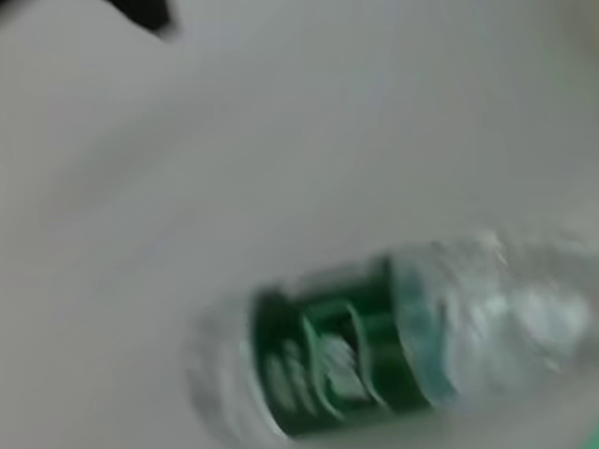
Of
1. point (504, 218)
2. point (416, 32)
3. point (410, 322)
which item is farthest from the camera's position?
point (416, 32)

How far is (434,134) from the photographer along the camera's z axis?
0.53 meters

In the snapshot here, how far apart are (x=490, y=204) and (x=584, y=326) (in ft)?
0.26

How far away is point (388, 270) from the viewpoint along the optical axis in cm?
41.6

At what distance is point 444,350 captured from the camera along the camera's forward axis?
0.40 metres

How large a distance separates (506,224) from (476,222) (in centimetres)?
1.4

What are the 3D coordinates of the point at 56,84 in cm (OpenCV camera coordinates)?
(-13.1, -7.7, 68.3)

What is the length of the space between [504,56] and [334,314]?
190 millimetres

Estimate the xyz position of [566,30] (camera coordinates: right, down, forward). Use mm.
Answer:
(120, -88, 539)

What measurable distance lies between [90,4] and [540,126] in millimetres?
321

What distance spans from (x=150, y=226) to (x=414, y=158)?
0.13 metres

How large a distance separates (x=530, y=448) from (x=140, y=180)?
0.855 ft

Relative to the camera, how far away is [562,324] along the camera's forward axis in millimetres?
434

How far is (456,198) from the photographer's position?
0.50 m

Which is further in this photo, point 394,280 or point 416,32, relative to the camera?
point 416,32

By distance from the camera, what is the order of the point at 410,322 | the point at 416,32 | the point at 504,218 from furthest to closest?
the point at 416,32, the point at 504,218, the point at 410,322

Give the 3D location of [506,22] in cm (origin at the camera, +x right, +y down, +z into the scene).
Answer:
(9.7, -9.5, 56.0)

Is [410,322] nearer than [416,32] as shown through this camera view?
Yes

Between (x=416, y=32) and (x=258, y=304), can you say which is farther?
(x=416, y=32)

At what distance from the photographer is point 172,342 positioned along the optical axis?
0.52 metres

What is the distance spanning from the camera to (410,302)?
0.41 metres

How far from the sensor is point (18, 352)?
55.3 cm

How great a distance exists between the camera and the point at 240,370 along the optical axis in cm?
42.3
